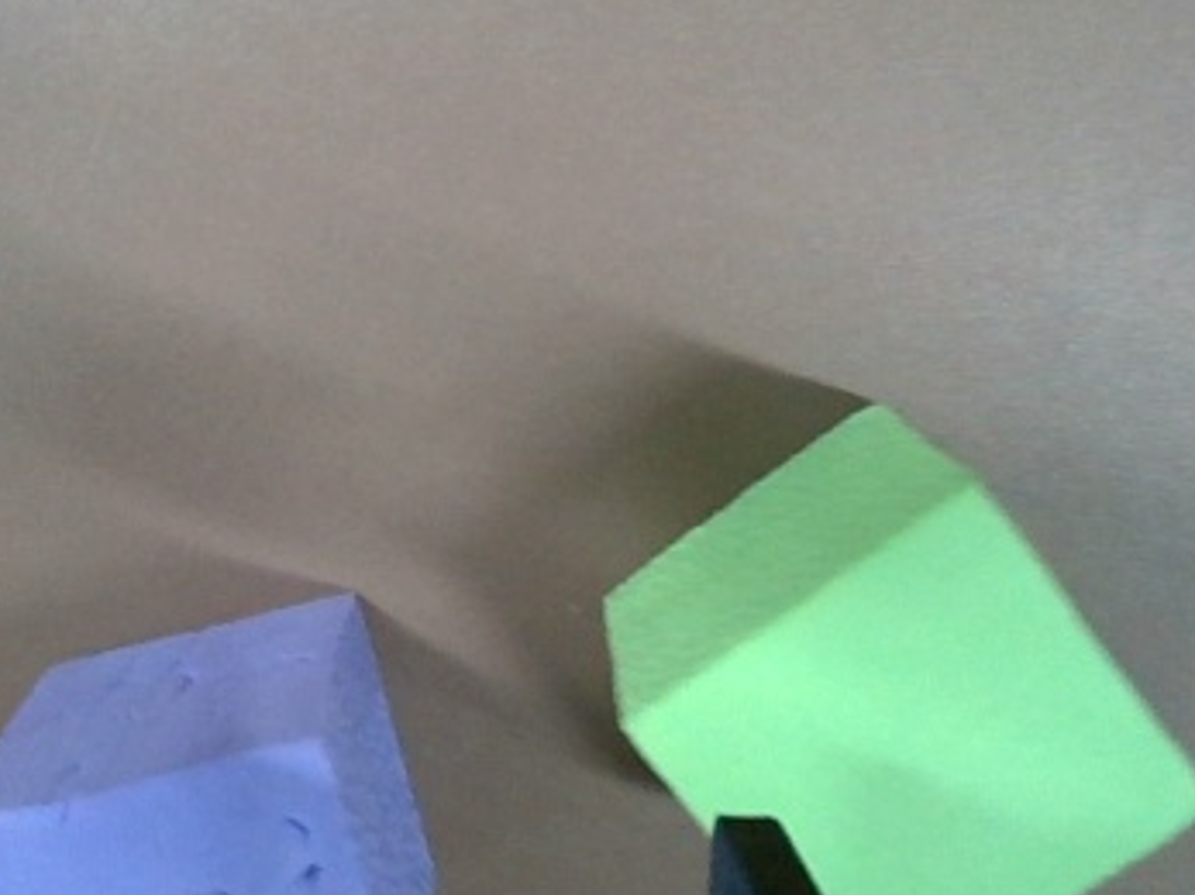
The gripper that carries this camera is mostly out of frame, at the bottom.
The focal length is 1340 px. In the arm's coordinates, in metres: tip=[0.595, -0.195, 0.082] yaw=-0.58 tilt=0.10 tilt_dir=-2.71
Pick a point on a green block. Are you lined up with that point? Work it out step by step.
Green block: pixel (855, 662)
Where the gripper would land: (344, 761)
Error right in the image ≈ 0.072 m
Error up in the image ≈ 0.017 m
Image right, in the arm's axes = (cos(yaw), sin(yaw)) = (cos(-0.58), sin(-0.58)) = (0.836, -0.548)
Image up, in the arm's axes = (-sin(yaw), cos(yaw)) = (0.548, 0.836)
Move = error right · image right + error up · image up = 0.072 · (0.836, -0.548) + 0.017 · (0.548, 0.836) = (0.070, -0.025) m
Goal = tip + move = (0.595, -0.195) + (0.070, -0.025) = (0.665, -0.220) m
Distance to move = √(0.070² + (-0.025)²) = 0.074 m
Lined up (within 0.02 m)? 0.074 ≥ 0.02, so no
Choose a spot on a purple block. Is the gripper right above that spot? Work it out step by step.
Purple block: pixel (180, 845)
Where the gripper would land: (344, 761)
Error right in the image ≈ -0.025 m
Error up in the image ≈ -0.011 m
Image right, in the arm's axes = (cos(yaw), sin(yaw)) = (cos(-0.58), sin(-0.58)) = (0.836, -0.548)
Image up, in the arm's axes = (-sin(yaw), cos(yaw)) = (0.548, 0.836)
Move = error right · image right + error up · image up = -0.025 · (0.836, -0.548) + (-0.011) · (0.548, 0.836) = (-0.027, 0.005) m
Goal = tip + move = (0.595, -0.195) + (-0.027, 0.005) = (0.568, -0.190) m
Distance to move = √((-0.027)² + 0.005²) = 0.027 m
Lined up (within 0.02 m)? 0.027 ≥ 0.02, so no
